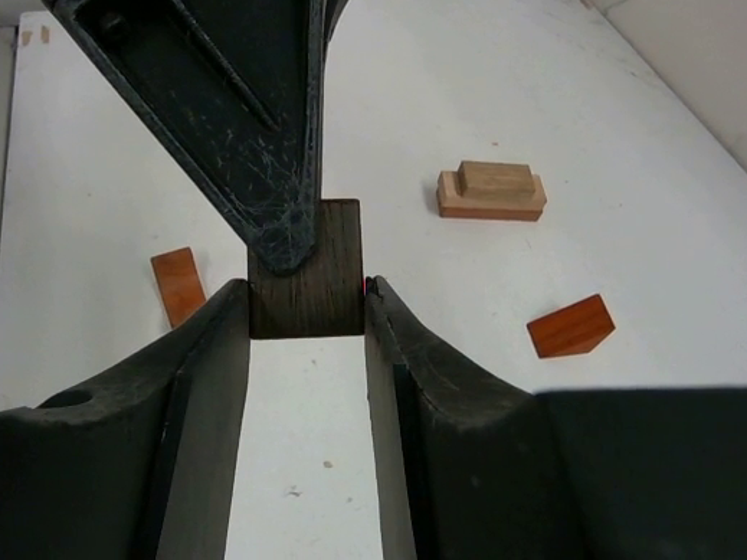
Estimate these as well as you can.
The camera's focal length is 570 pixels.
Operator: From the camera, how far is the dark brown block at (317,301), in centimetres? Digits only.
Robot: 14.1
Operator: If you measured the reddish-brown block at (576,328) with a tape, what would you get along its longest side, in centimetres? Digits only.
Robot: 5.6
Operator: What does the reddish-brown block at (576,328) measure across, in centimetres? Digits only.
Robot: 3.4
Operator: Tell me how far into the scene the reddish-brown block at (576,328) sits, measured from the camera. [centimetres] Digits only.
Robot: 41.3
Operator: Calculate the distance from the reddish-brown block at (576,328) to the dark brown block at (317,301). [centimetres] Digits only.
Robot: 33.4
